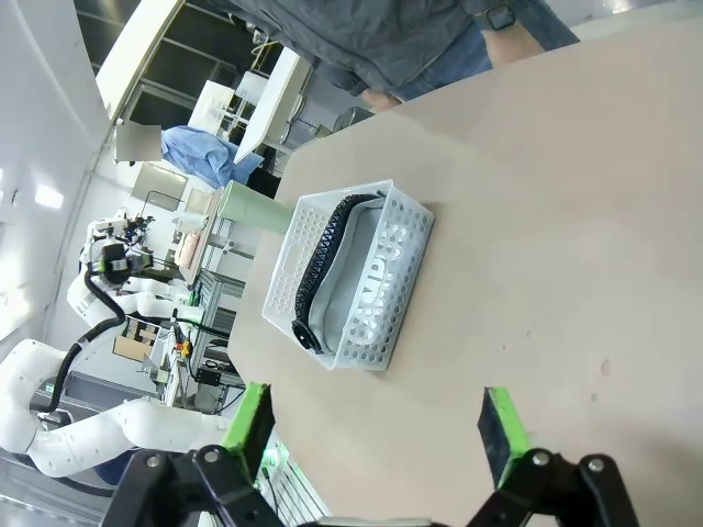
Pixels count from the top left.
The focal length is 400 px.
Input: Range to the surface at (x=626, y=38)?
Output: 236 millimetres.
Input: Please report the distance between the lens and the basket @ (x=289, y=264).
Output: 651 millimetres.
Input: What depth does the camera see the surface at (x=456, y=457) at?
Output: 342 millimetres.
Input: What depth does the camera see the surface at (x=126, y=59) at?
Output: 3828 millimetres.
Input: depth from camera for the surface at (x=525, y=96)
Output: 361 millimetres.
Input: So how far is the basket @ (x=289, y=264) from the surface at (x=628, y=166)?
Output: 515 millimetres.
